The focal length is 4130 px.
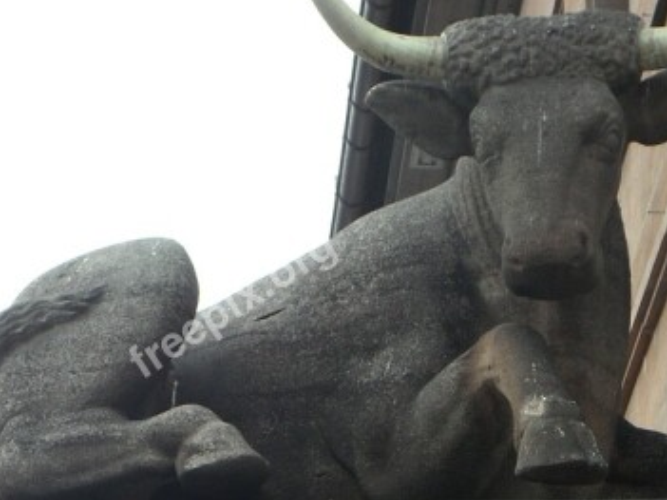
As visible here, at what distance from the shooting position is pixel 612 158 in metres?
13.5

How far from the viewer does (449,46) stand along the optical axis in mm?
13789

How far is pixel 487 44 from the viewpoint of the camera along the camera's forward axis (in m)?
13.7

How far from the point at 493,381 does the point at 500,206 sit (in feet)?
1.89

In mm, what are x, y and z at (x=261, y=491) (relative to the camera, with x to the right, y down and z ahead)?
(-236, 788, 13489)

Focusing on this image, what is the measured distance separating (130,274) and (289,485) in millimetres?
928

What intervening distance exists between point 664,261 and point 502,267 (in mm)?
6418

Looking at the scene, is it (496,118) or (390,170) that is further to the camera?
(390,170)

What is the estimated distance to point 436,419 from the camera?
44.1 ft

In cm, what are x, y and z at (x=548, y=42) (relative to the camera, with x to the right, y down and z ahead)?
(71, -68, 1365)

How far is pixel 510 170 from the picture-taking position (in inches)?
529

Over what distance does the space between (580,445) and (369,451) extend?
41.4 inches

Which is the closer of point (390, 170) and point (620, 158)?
point (620, 158)

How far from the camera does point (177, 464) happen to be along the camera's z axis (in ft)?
43.6

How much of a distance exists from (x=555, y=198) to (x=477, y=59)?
65cm

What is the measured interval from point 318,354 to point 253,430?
34 centimetres

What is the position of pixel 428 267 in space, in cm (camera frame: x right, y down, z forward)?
(32, 6, 1379)

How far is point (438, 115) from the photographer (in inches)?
545

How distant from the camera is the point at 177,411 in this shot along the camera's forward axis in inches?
530

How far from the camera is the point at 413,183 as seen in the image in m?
29.9

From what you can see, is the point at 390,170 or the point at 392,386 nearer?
the point at 392,386
